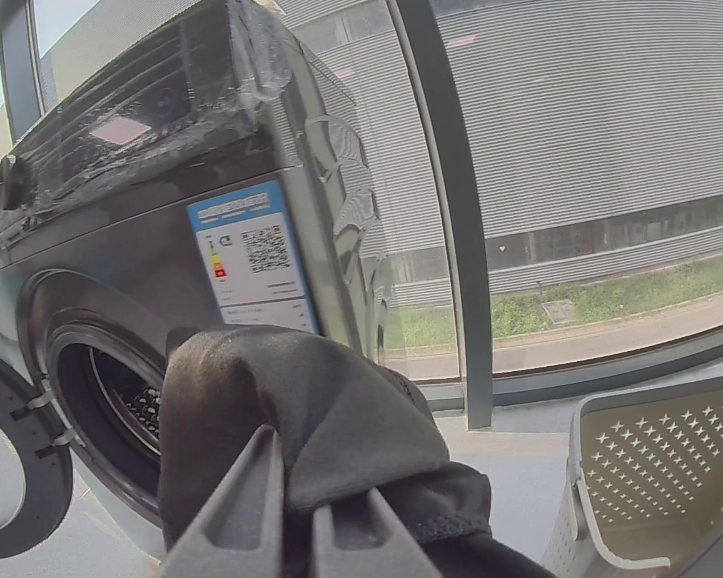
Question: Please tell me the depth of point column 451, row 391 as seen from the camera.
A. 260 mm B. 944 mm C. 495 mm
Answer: B

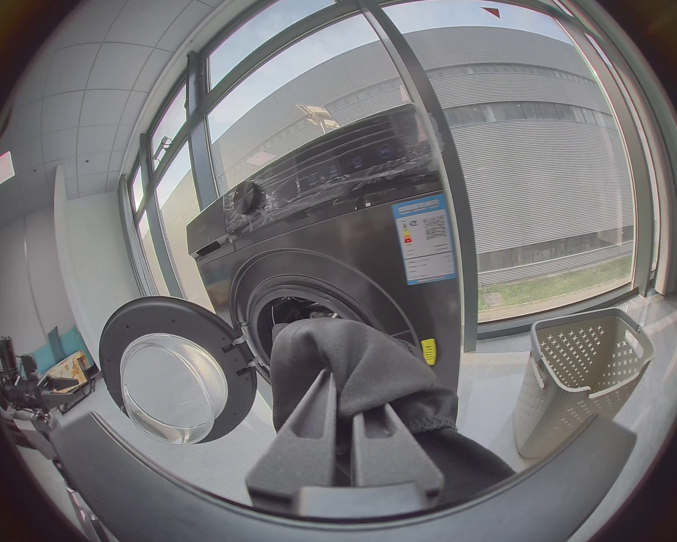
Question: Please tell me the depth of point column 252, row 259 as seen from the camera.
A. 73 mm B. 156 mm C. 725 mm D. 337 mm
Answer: D

